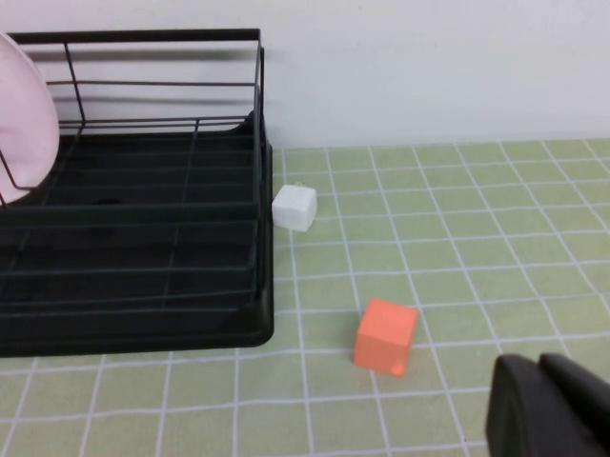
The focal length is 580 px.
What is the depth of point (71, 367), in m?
0.400
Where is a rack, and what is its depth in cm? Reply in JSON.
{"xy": [143, 37], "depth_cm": 56.0}
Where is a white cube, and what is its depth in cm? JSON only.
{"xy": [294, 207], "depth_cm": 50.6}
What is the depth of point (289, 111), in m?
0.638
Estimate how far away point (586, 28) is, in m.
0.605
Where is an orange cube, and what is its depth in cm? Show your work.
Pixel: (385, 336)
Endpoints: (376, 370), (393, 303)
Apparent span = √((393 - 376)² + (370 - 303)²) = 69 px
Real span ≈ 4.8 cm
Depth = focal length × real span / apparent span = 580 × 4.8 / 69 = 40.3 cm
